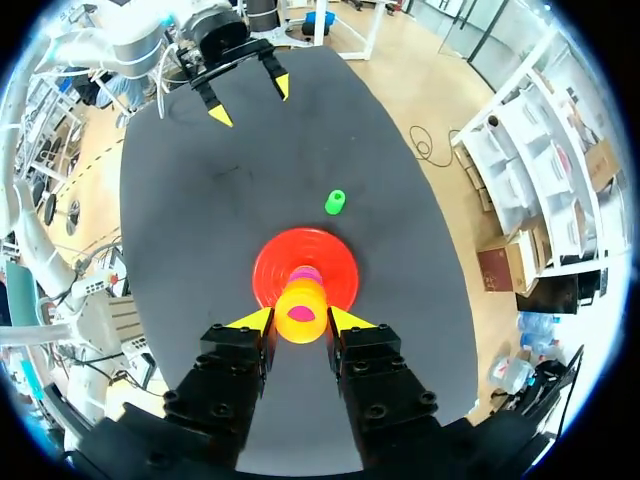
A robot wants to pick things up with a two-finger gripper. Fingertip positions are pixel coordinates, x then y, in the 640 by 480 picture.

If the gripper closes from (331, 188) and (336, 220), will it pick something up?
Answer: Yes

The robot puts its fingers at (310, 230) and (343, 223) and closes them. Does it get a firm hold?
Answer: No

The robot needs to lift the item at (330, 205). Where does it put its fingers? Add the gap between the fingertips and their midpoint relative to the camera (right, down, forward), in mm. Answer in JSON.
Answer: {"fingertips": [[322, 198], [347, 210]], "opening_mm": 46, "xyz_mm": [44, -48, 348]}

